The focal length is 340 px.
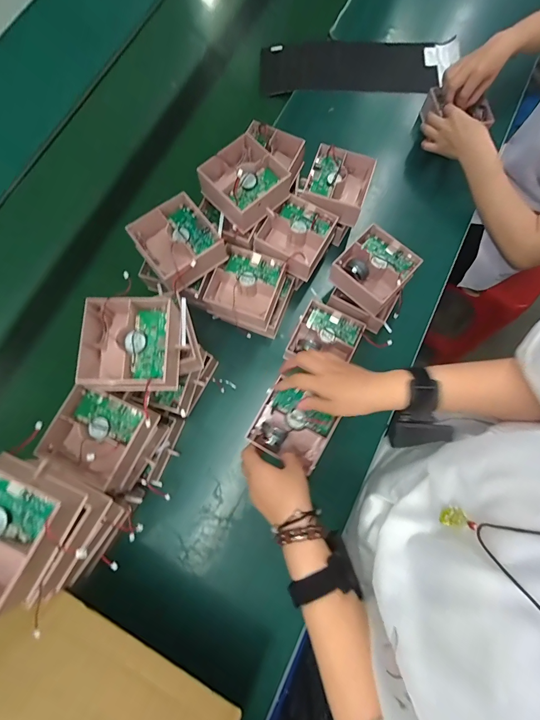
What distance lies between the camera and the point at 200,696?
1.209ft

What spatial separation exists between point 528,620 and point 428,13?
148.4 centimetres

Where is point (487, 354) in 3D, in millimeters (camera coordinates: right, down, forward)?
(763, -21, 1171)

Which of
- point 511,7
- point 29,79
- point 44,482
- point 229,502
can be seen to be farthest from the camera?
point 511,7

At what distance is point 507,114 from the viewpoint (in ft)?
3.450

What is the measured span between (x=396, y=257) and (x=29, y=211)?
0.821 meters

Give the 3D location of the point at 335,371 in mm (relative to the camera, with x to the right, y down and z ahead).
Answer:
(82, 14, 421)

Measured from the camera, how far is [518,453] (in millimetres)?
252

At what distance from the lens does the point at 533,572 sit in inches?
7.82

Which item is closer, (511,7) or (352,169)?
(352,169)

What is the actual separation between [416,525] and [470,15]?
1444 mm

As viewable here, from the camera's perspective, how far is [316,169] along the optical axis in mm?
562

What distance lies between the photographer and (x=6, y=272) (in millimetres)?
815

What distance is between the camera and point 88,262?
2.945 feet

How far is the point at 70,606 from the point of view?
380 millimetres

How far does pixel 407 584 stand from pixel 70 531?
29.7 cm

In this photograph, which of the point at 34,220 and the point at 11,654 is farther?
the point at 34,220

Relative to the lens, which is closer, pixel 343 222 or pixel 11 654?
pixel 11 654

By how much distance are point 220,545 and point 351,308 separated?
0.425 m

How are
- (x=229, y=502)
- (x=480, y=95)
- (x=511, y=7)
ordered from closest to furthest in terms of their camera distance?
(x=229, y=502) → (x=480, y=95) → (x=511, y=7)

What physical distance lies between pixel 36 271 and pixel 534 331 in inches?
39.80

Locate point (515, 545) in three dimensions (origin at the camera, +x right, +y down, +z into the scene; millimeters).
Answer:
(158, 119, 217)

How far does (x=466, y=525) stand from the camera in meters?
0.264
